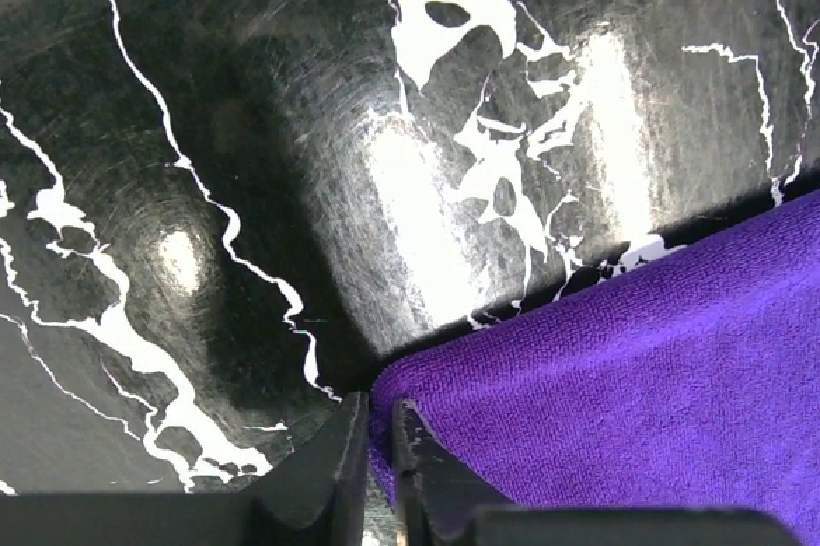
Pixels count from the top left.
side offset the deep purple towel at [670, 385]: Right by 8.9 centimetres.
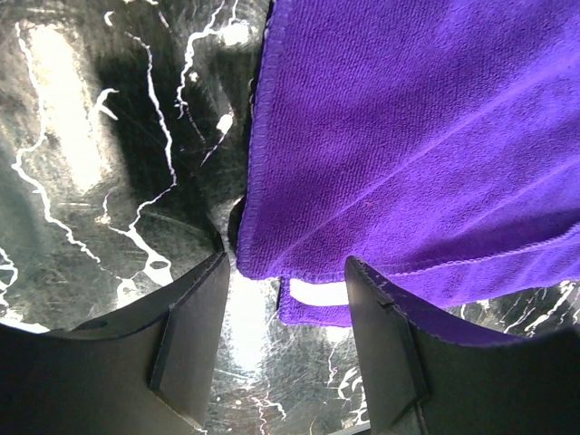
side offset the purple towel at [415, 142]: Right by 5.0 centimetres.
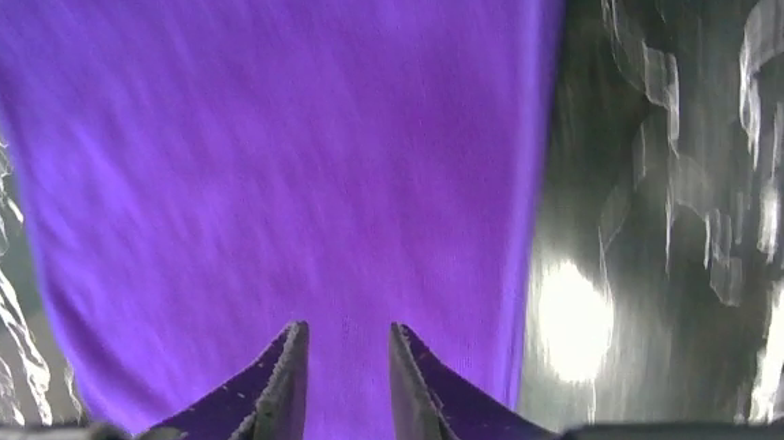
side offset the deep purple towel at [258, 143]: Left by 4.3 centimetres.
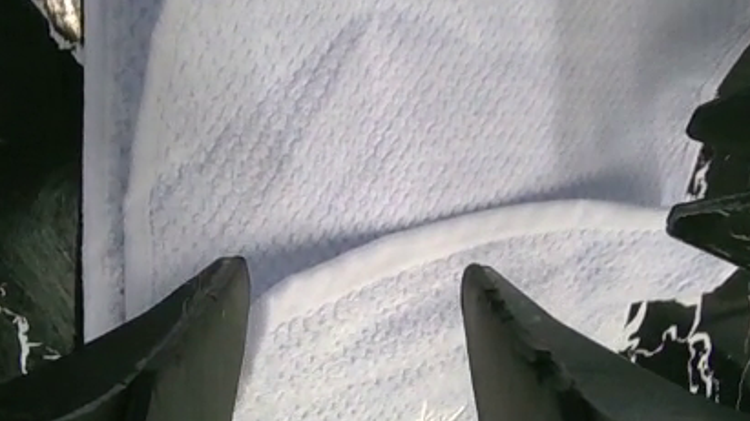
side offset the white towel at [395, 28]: Right by 1.0 centimetres.
